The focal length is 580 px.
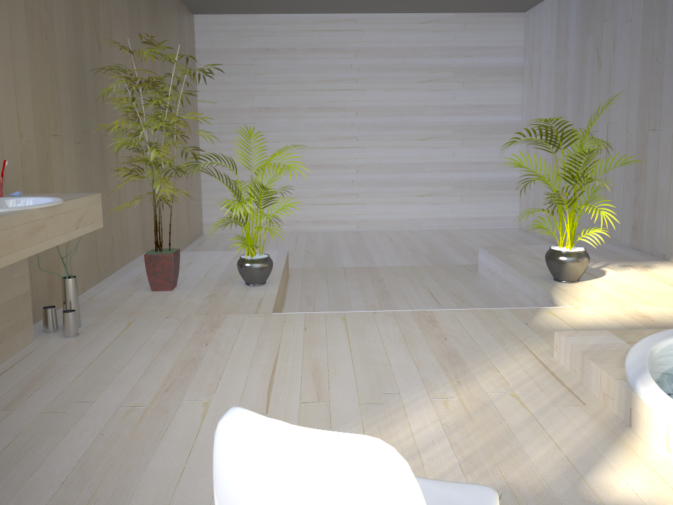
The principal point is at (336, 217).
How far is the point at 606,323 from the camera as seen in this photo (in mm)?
3235

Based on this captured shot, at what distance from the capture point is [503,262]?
488 cm

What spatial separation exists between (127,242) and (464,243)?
160 inches

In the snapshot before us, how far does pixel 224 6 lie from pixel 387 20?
221cm

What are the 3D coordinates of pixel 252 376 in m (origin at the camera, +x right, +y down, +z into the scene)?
(-0.37, 0.70, 2.56)

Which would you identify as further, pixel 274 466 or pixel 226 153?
pixel 226 153

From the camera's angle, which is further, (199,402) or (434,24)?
(434,24)

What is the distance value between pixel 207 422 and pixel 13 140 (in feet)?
6.57

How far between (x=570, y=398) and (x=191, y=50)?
6.81m

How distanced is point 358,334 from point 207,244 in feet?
15.4

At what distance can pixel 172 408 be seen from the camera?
2264mm

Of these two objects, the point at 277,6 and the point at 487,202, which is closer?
the point at 277,6

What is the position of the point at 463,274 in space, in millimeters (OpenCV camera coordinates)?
(1215, 547, 5589)

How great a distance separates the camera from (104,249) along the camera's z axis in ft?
14.7

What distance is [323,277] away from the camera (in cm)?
556

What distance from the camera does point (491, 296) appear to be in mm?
4805

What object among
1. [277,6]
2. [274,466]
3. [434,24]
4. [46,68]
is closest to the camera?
[274,466]

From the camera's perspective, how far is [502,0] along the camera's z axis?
7347 millimetres

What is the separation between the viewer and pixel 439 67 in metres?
8.13

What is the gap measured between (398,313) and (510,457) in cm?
160

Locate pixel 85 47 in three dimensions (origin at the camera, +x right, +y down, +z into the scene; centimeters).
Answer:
(-180, -122, 417)

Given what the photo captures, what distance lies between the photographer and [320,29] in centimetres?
801

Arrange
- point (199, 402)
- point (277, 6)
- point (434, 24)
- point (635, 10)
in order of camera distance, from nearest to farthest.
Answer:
point (199, 402), point (635, 10), point (277, 6), point (434, 24)
